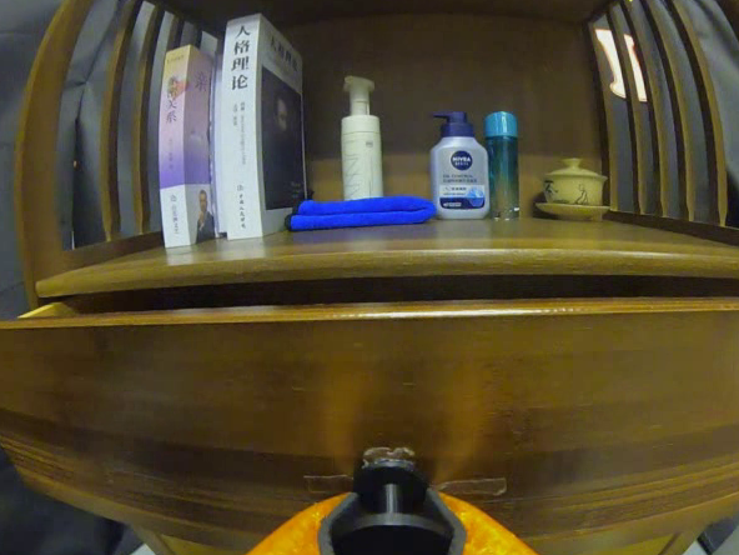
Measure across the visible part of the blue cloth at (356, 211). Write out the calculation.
Physical span ≈ 13.6 cm
Opposite edges: (289, 216), (435, 207)
Span in pixels = sqrt((435 - 289)^2 + (216 - 207)^2) = 146 px
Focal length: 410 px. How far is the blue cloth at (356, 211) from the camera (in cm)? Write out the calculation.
Distance = focal length * physical span / span in pixels = 410 * 13.6 / 146 = 38.2 cm
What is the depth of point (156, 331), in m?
0.134
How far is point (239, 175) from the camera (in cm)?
31.2
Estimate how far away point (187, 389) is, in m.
0.143
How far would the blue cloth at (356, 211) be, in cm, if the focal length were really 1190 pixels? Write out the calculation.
Distance = focal length * physical span / span in pixels = 1190 * 13.6 / 146 = 110.8 cm
